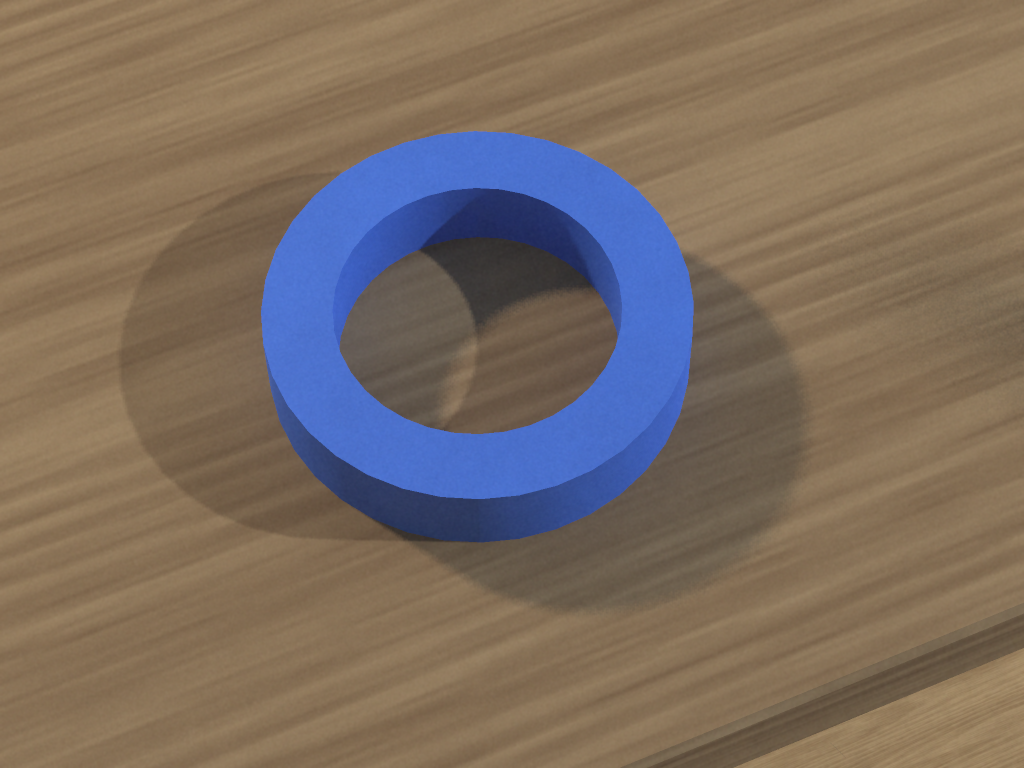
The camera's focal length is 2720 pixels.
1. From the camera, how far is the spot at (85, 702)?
68.4 cm.
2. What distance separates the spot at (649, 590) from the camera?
Approximately 69.9 cm.
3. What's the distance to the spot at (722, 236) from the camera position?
That's 75.3 cm.
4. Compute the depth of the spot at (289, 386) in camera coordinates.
Looks like 70.2 cm.
